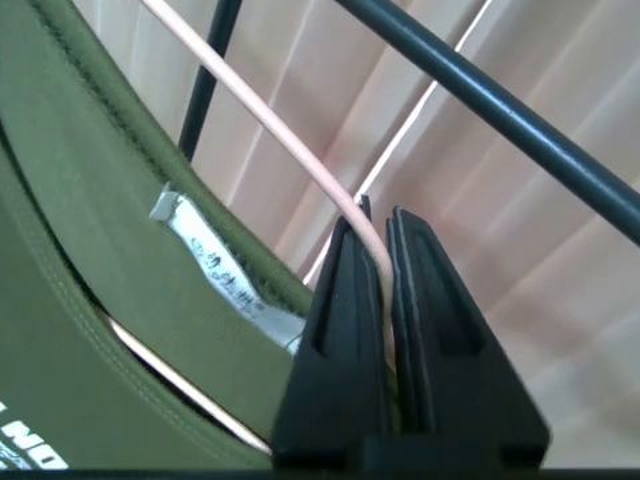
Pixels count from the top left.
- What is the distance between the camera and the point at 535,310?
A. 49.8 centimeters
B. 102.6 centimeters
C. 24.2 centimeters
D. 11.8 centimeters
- A
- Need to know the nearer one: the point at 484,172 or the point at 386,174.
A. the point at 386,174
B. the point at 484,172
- B
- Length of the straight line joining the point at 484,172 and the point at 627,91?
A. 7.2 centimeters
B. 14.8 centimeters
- B
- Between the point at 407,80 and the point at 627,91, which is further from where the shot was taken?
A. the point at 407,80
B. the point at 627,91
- A
